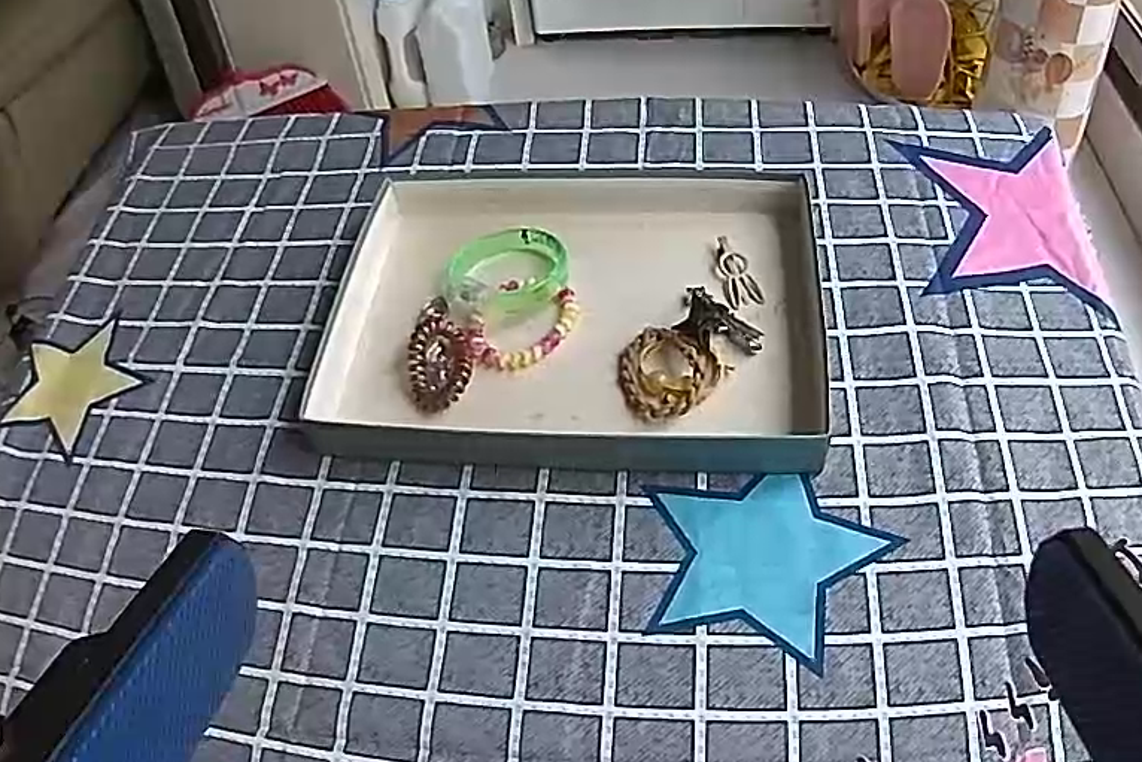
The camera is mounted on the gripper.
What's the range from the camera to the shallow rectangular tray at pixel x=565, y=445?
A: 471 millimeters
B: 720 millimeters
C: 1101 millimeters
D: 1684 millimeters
A

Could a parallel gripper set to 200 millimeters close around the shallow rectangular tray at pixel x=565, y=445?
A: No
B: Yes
A

